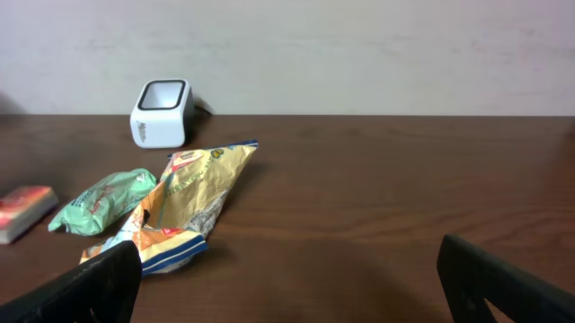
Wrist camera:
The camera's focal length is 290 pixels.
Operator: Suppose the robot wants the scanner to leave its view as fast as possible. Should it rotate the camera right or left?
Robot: right
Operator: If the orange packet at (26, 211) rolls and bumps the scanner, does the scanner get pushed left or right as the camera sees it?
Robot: right
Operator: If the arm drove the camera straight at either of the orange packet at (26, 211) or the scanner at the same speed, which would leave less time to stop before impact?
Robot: the orange packet
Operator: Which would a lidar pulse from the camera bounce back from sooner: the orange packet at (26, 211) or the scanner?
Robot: the orange packet
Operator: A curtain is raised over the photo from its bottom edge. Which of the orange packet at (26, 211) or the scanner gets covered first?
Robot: the orange packet
